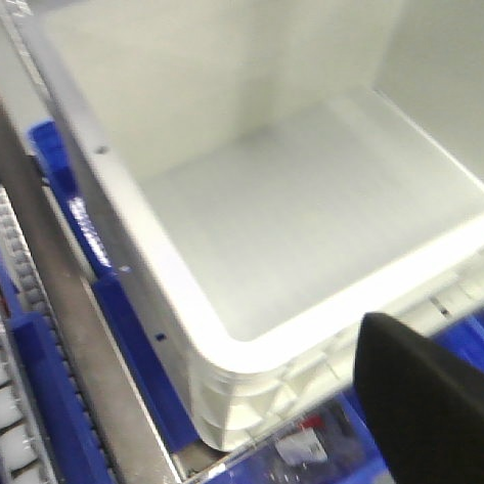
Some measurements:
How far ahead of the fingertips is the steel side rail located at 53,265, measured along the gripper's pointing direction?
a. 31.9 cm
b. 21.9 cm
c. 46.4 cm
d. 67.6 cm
a
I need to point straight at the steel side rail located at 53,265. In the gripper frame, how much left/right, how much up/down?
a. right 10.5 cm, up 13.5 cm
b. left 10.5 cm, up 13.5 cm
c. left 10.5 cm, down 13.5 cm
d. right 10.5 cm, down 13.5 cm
c
